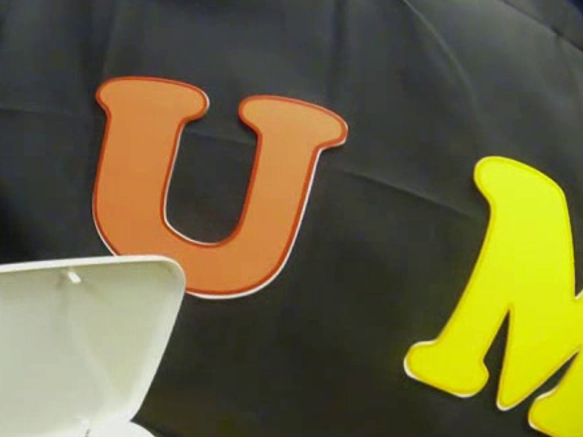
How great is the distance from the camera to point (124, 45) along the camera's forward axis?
49.7 cm

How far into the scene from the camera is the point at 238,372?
18.62 inches

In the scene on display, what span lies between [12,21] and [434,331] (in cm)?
72.2

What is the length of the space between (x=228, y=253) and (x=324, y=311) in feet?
0.41

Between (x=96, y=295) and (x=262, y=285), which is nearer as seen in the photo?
(x=96, y=295)

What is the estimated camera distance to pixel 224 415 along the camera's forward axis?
0.48 meters

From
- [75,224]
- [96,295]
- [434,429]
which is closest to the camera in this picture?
[96,295]

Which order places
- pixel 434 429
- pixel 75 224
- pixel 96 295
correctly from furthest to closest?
pixel 75 224
pixel 434 429
pixel 96 295

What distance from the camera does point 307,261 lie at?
460mm

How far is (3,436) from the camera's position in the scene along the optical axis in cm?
18.6

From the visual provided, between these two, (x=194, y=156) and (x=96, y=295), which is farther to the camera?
(x=194, y=156)

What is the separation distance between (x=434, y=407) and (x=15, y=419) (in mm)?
437

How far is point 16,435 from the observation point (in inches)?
7.68

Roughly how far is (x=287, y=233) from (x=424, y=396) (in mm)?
257

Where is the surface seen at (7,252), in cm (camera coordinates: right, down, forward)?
(-40.6, 4.2, 51.6)

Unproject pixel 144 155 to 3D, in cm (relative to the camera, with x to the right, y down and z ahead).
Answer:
(-16.5, -8.8, 48.2)

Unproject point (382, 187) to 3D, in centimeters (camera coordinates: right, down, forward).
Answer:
(10.0, -4.1, 45.5)

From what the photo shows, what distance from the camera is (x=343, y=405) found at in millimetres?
457

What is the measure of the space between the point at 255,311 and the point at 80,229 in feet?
0.82

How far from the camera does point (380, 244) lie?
45.1cm

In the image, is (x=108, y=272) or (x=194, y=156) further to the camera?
(x=194, y=156)

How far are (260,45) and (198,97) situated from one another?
0.11m

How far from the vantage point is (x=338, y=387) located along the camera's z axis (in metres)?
0.46
